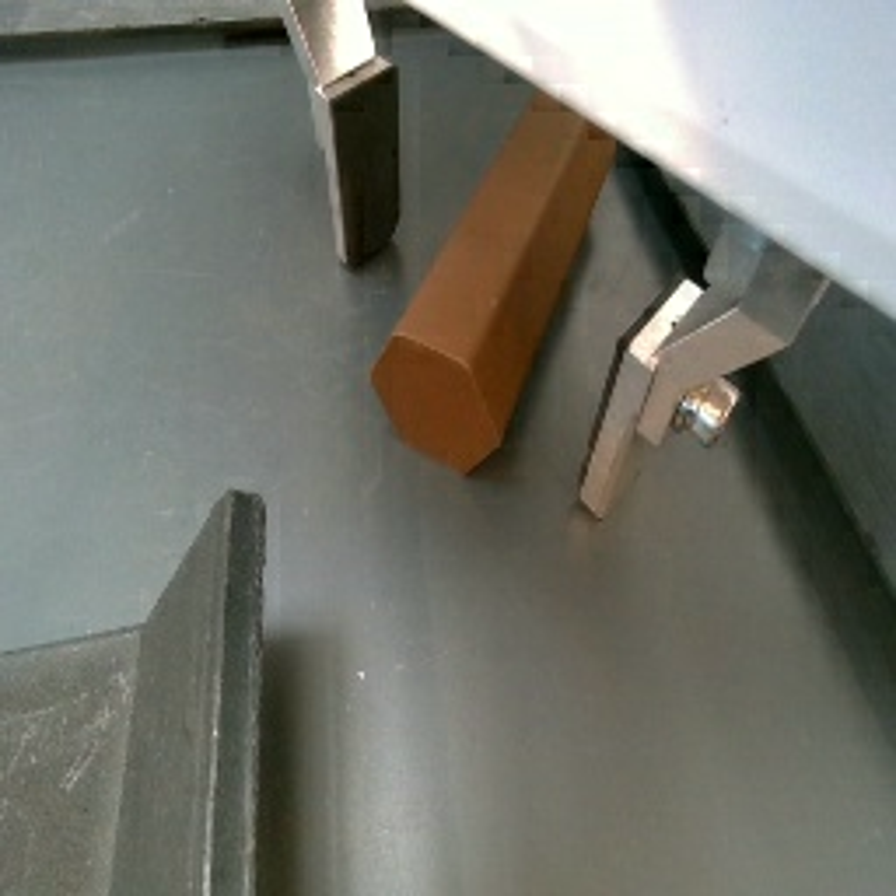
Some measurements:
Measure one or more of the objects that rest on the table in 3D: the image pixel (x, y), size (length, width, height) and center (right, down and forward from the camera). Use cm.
- brown hexagonal prism: [449, 379]; [9.2, 3.0, 2.9]; [1.9, -3.6, 14.8] cm

